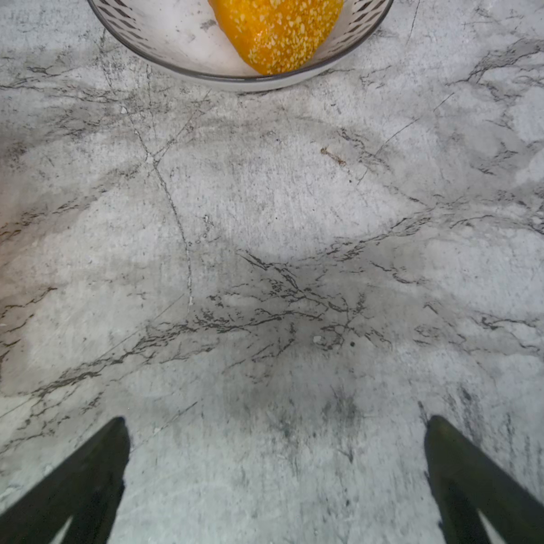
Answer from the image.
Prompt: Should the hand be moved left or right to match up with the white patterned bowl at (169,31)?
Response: Left

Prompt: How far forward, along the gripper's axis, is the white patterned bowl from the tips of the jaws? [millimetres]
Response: 205 millimeters

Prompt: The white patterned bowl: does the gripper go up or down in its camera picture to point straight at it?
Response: Up

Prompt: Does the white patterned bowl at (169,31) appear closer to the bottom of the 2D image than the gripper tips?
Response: No

